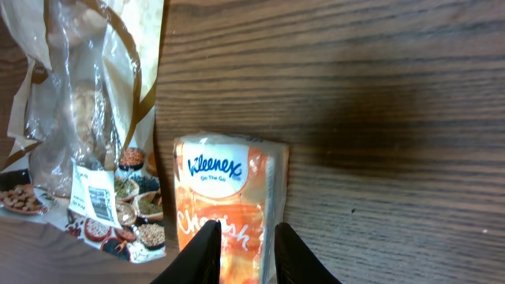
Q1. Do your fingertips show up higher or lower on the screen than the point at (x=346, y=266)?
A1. In the camera image, the fingertips appear higher than the point at (x=346, y=266).

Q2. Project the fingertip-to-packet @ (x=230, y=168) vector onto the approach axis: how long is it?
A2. Roughly 24 mm.

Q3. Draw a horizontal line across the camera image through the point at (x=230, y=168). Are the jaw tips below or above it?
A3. The jaw tips appear below the point at (x=230, y=168) in the camera image.

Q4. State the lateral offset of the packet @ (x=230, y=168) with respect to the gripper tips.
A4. About 8 mm to the left.

